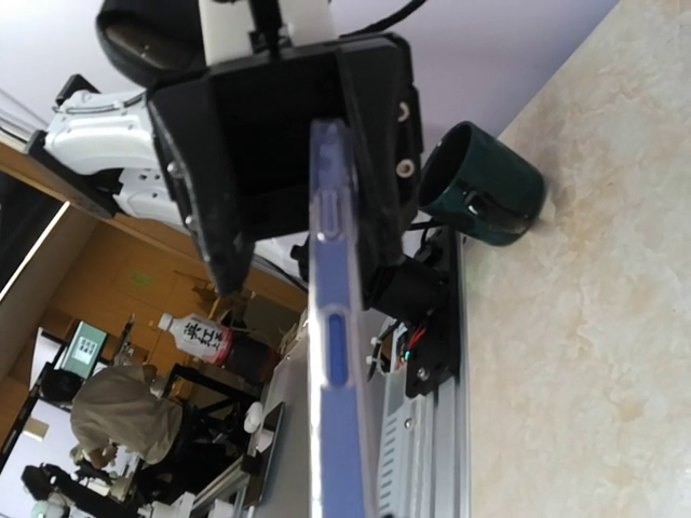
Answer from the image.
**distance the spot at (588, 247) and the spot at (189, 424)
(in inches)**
Around 116.4 in.

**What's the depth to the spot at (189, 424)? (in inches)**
Around 117.4 in.

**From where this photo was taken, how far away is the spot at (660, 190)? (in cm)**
Around 33.1 cm.

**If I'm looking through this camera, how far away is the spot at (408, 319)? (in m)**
Around 0.535 m.

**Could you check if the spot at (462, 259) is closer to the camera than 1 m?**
Yes.

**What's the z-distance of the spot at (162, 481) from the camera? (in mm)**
Around 3048 mm.

